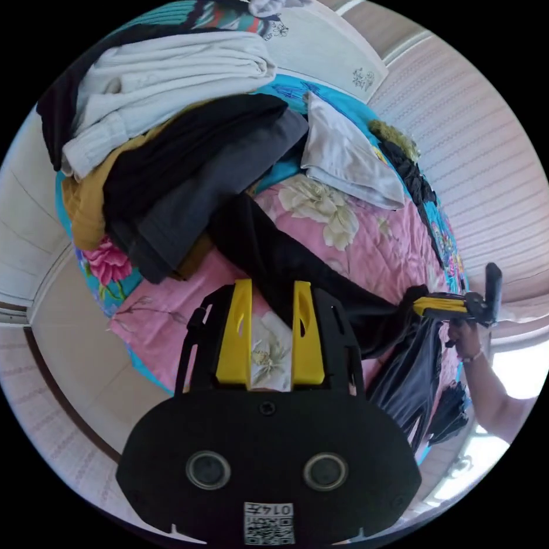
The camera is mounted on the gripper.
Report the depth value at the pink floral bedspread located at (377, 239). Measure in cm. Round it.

About 30 cm

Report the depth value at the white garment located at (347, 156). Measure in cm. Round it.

About 25 cm

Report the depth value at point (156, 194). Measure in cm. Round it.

About 12 cm

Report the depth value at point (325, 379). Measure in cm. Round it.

About 6 cm

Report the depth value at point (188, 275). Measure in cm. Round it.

About 15 cm

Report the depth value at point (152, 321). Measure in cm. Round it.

About 14 cm

